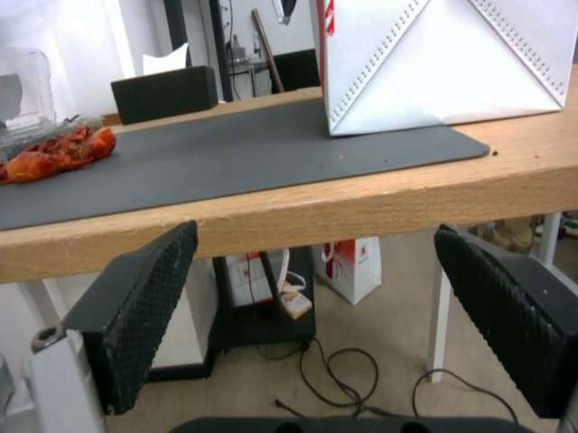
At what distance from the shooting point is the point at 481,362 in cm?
102.3

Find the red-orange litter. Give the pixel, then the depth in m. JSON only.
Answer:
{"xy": [57, 153], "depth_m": 0.350}

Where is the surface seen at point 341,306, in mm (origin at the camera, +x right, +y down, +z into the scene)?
(232, 306, 1327)

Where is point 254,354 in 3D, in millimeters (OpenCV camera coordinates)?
(-141, 417, 1176)

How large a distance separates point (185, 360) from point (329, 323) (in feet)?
1.957

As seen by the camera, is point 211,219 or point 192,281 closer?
point 211,219

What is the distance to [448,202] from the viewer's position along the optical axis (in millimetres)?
176

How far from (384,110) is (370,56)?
3.9cm

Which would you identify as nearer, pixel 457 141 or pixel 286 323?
pixel 457 141

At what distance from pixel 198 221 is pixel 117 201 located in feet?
0.315

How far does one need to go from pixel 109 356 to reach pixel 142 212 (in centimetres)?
16.0

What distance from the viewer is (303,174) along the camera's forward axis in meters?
0.220

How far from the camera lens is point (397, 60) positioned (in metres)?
0.260

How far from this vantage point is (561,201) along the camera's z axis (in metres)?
0.171

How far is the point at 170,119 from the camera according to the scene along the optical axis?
65.2 centimetres

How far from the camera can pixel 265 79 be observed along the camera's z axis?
2.390 meters

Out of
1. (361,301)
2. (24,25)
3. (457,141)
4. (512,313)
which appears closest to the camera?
(512,313)

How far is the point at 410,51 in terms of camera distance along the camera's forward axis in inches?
10.13
